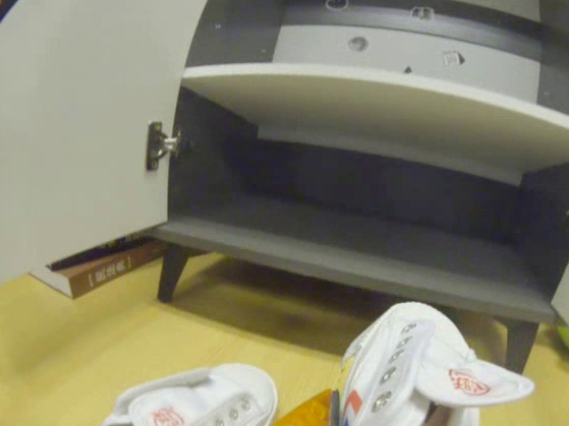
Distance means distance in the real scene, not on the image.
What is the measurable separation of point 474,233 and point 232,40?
47.6 cm

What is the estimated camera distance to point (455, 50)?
409 mm

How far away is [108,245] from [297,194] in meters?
0.315

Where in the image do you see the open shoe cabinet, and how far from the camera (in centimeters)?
[388, 257], 30.1 centimeters

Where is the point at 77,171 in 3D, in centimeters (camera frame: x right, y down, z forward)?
(-17.1, -4.7, 22.8)

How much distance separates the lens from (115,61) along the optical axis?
0.223 m

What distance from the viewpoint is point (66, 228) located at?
0.227 meters

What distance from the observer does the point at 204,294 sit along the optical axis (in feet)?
1.308

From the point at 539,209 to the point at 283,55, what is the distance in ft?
1.578

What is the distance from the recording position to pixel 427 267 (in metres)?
0.284

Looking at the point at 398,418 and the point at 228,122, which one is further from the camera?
the point at 228,122

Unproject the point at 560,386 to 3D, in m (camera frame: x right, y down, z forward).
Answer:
(0.309, 0.213, 0.217)

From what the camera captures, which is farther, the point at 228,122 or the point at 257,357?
the point at 228,122

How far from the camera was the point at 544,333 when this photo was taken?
33.1 cm

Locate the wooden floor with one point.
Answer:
(13, 360)

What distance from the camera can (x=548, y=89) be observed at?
0.333 m

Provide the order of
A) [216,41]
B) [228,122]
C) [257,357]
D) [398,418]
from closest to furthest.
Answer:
[398,418]
[257,357]
[216,41]
[228,122]

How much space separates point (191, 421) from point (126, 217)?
0.219 metres

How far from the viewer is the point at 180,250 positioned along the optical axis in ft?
1.160
